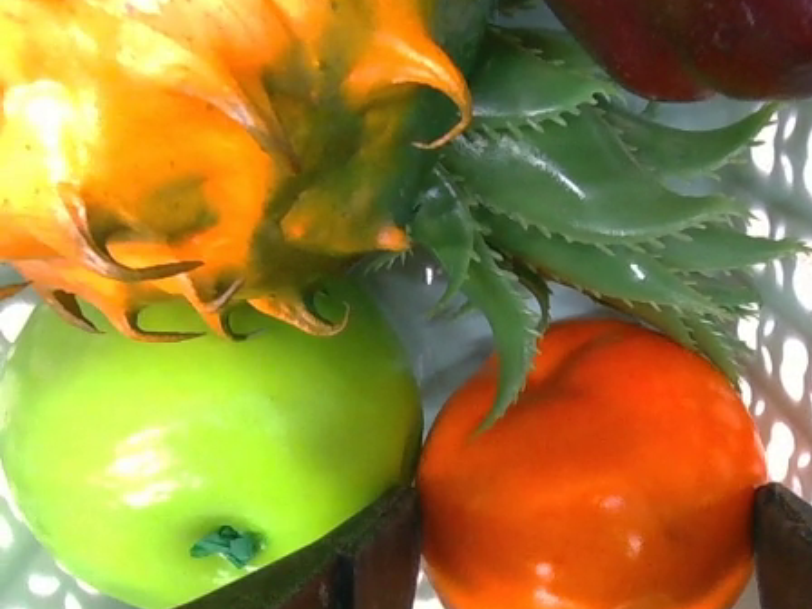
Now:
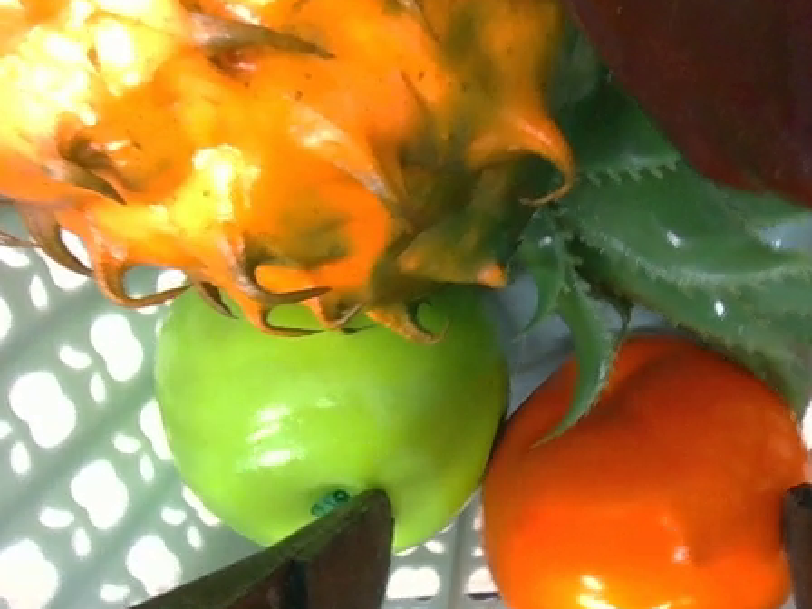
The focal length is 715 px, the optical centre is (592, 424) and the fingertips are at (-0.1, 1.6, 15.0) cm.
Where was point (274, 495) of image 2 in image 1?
[156, 544]
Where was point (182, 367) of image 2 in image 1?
[26, 407]
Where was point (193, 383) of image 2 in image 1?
[42, 425]
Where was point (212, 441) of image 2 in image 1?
[67, 489]
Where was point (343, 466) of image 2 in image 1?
[235, 499]
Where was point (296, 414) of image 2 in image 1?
[174, 441]
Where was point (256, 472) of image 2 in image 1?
[130, 516]
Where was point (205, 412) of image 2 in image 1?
[58, 457]
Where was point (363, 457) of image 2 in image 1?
[258, 486]
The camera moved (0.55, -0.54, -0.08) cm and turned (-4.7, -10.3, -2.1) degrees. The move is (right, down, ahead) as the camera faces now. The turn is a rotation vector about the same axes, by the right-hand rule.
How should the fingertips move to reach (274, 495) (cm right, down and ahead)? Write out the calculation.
In image 1: (156, 544)
Lens distortion: too large to triangulate
Depth by eye: about 13.9 cm
Right of the camera = (x - centre x) * depth / focal length = (274 - 592) * 13.9 / 715 = -6.2 cm
Down from the camera = (y - centre y) * depth / focal length = (495 - 424) * 13.9 / 715 = 1.4 cm
From the fingertips = (right, down, depth) - fingertips = (-6.2, 1.4, 13.9) - (-0.1, 1.6, 15.0) = (-6.1, -0.2, -1.1) cm
If I closed now, would that point be between the fingertips? no
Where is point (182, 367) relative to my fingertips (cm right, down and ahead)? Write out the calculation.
In image 1: (26, 407)
Lens distortion: small, but the parallax is too slight for a reliable depth
Depth by eye: about 13.5 cm
Right of the camera = (x - centre x) * depth / focal length = (182 - 592) * 13.5 / 715 = -7.7 cm
Down from the camera = (y - centre y) * depth / focal length = (367 - 424) * 13.5 / 715 = -1.1 cm
From the fingertips = (right, down, depth) - fingertips = (-7.7, -1.1, 13.5) - (-0.1, 1.6, 15.0) = (-7.6, -2.7, -1.5) cm
If I closed now, would that point be between the fingertips? no
